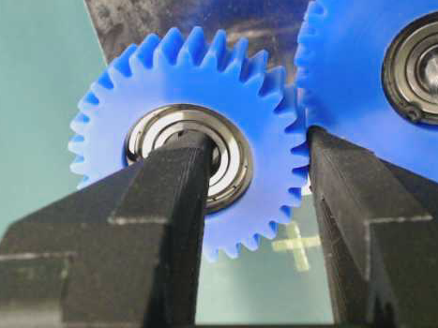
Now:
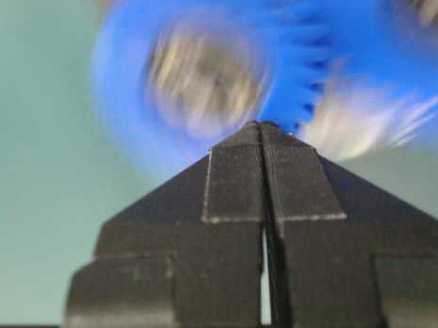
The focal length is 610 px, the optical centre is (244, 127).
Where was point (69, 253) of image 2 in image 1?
hidden
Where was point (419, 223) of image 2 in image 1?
on the gripper
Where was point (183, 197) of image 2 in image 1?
on the gripper
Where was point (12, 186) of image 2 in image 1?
out of view
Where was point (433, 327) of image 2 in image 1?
on the gripper
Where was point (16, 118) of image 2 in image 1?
out of view
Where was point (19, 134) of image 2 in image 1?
out of view
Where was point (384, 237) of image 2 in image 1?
on the gripper
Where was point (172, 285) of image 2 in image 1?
on the gripper
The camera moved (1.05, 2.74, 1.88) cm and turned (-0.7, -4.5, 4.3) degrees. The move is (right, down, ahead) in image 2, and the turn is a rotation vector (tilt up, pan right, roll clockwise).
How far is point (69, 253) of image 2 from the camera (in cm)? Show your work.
Same point in image 1: hidden, so can't triangulate
Depth by eye ≈ 28.5 cm
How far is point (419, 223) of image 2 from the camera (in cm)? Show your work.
Same point in image 1: it moves with the camera, so can't triangulate
Depth by eye ≈ 9.0 cm
